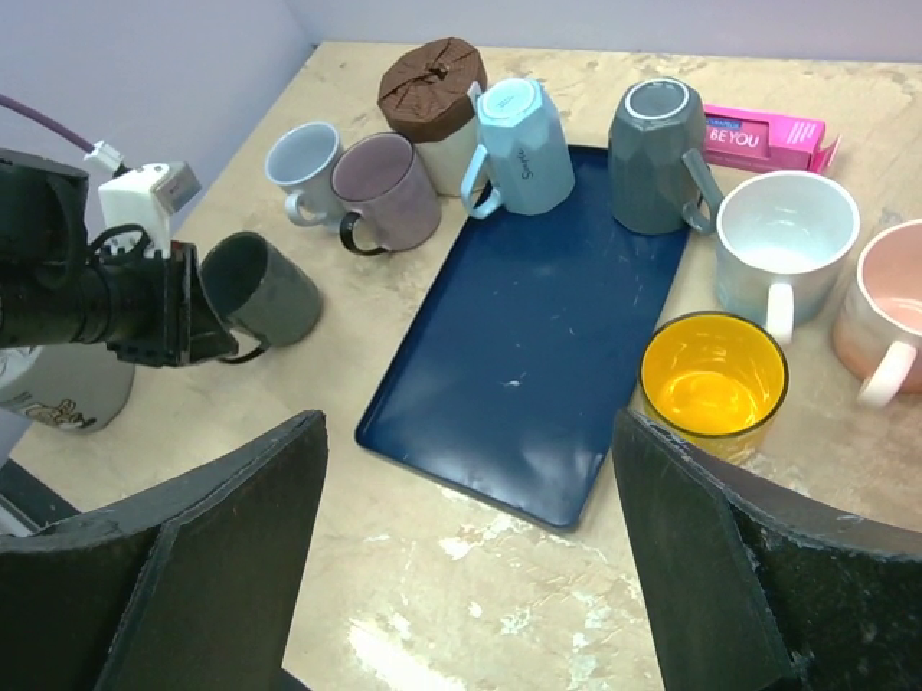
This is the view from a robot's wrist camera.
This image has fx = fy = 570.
If a divider were set up midway between the dark grey mug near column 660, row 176 and the handle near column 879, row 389, which compartment would the dark grey mug end up in, from the camera's view: left or right? Left
Horizontally speaking, is the handle between the dark grey mug and the left edge of the image? No
